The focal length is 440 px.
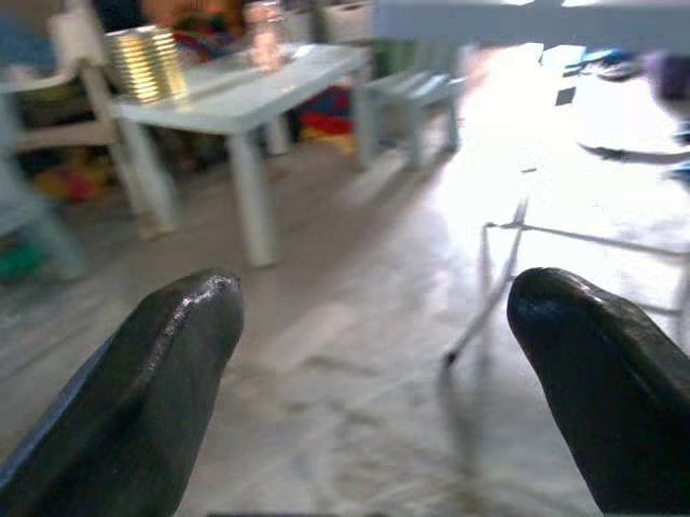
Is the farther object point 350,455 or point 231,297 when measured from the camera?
point 350,455

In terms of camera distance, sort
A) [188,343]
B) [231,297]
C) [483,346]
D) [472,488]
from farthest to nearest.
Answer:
[483,346]
[472,488]
[231,297]
[188,343]

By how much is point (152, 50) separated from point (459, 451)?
1220 mm

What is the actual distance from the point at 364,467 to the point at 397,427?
0.10m

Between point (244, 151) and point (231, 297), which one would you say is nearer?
point (231, 297)

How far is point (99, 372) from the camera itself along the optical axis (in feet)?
0.20

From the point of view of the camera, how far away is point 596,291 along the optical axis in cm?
7.9

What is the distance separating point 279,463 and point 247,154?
700 mm

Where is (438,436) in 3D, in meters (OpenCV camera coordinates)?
(0.175, 0.346, 0.844)

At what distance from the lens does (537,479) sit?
79.8 cm

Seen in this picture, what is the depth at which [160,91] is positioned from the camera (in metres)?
1.20

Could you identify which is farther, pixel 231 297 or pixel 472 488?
pixel 472 488

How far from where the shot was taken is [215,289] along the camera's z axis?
3.38 inches

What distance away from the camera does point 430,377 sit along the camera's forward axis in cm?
92.8

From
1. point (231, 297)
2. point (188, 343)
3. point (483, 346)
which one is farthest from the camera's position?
point (483, 346)

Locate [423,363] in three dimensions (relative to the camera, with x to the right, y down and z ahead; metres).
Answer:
(0.164, 0.231, 0.956)

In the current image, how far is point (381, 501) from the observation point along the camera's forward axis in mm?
781

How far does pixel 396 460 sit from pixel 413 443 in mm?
47

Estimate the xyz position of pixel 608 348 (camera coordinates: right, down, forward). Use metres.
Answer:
(0.042, 0.015, 0.070)

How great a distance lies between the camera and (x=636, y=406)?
2.53 inches

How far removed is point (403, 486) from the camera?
0.80 m

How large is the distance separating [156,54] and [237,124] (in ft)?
1.23

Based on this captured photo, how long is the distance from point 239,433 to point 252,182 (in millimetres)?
599
